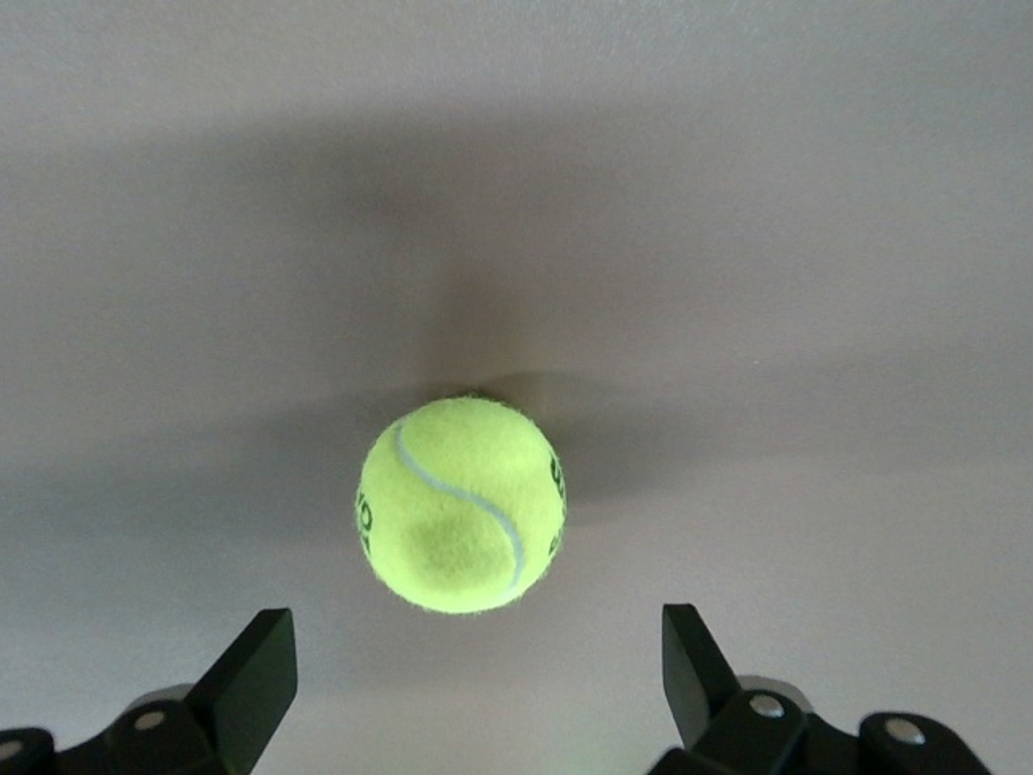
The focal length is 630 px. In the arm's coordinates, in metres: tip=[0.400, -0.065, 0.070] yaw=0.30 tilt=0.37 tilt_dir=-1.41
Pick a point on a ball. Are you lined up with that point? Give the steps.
Ball: pixel (462, 504)
Spot straight below the gripper: (484, 574)
Gap right in the picture ~ -0.006 m
Gap up in the picture ~ 0.019 m
Picture right, in the arm's axes = (cos(yaw), sin(yaw)) = (cos(0.30), sin(0.30)) = (0.955, 0.296)
Picture up, in the arm's axes = (-sin(yaw), cos(yaw)) = (-0.296, 0.955)
Move = gap right * picture right + gap up * picture up = -0.006 * (0.955, 0.296) + 0.019 * (-0.296, 0.955) = (-0.011, 0.016) m
Target = tip + move = (0.400, -0.065) + (-0.011, 0.016) = (0.389, -0.049) m
Distance to move = sqrt((-0.011)**2 + 0.016**2) = 0.019 m
Lined up (within 0.02 m)? 0.019 < 0.02, so yes
